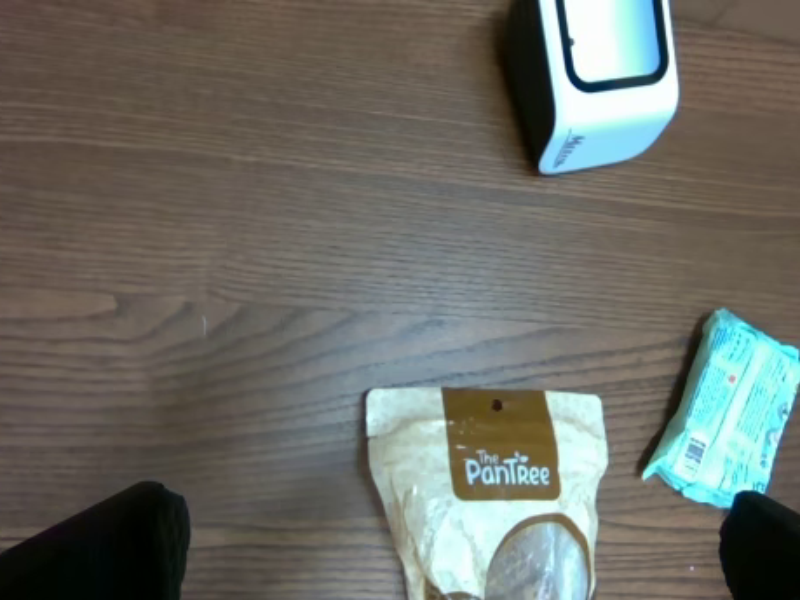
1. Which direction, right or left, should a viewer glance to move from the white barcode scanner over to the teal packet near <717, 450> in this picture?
right
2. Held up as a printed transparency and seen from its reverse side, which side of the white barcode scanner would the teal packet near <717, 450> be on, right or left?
left
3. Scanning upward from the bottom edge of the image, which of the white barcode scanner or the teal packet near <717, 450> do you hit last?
the white barcode scanner
